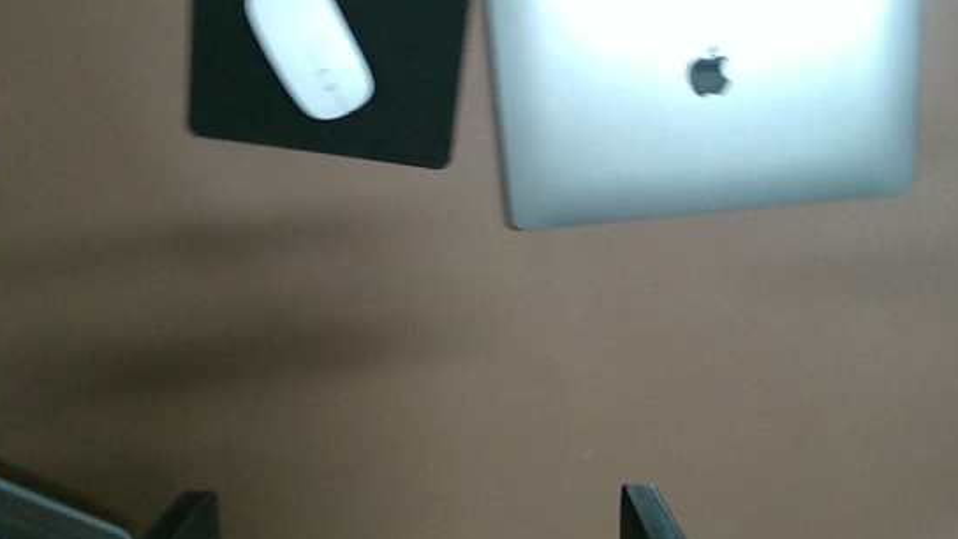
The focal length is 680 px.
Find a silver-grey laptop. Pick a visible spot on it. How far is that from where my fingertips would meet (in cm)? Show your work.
Where the fingertips would meet: at (424, 503), depth ≈ 16.4 cm
Silver-grey laptop: at (705, 62), depth ≈ 49.3 cm
Ahead = object depth - fingertip depth = 49.3 - 16.4 = 32.9 cm
Right of the fingertips ≈ 18.3 cm
Down from the fingertips ≈ -19.5 cm
Total distance = sqrt(ahead^2 + right^2 + down^2) = sqrt(32.9^2 + 18.3^2 + (-19.5)^2) = 42.4 cm
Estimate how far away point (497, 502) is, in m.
0.593
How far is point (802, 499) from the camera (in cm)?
58.2
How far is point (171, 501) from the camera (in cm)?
60.4
